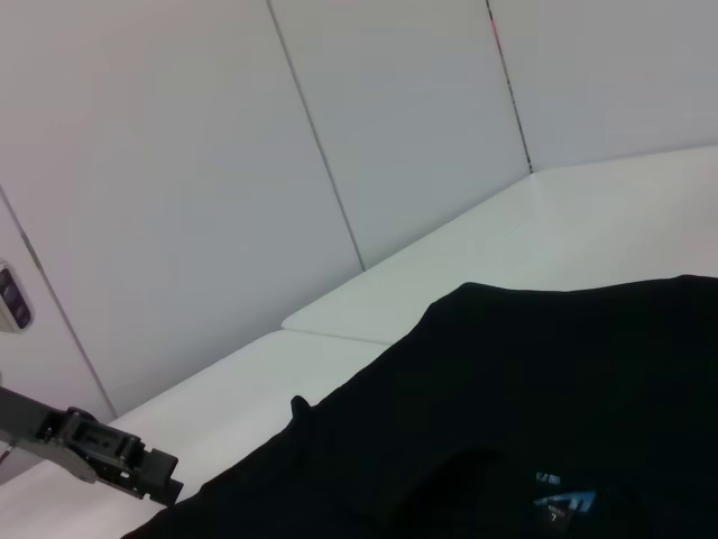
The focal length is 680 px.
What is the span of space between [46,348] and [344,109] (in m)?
0.495

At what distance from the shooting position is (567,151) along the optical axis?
3.637 feet

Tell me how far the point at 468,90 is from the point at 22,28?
2.076ft

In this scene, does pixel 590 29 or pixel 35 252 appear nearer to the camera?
pixel 35 252

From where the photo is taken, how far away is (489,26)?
3.598 ft

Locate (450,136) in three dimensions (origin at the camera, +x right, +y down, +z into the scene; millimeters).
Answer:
(133, -212, 1069)

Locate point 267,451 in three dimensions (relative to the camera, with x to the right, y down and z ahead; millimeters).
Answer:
(-76, 140, 530)

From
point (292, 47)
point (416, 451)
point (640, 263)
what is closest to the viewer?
point (416, 451)

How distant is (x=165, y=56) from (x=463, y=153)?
0.481 metres

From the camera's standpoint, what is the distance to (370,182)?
99.5cm

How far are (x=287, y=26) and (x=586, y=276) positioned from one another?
51.7 cm

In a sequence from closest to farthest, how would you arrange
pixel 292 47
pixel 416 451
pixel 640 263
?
pixel 416 451
pixel 640 263
pixel 292 47

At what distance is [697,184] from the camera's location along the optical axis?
2.686ft

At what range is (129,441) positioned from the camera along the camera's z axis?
0.482m

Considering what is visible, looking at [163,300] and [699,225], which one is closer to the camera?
[699,225]

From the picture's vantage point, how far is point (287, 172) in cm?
92.1

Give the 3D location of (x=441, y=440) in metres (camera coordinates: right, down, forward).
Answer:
(0.051, 0.115, 0.462)

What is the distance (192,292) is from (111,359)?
0.124 m

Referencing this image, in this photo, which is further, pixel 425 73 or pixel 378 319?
pixel 425 73

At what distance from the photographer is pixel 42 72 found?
29.71 inches

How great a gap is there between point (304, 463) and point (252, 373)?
0.268 meters

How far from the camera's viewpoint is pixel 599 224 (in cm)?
81.0

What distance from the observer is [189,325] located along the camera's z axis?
2.830 ft
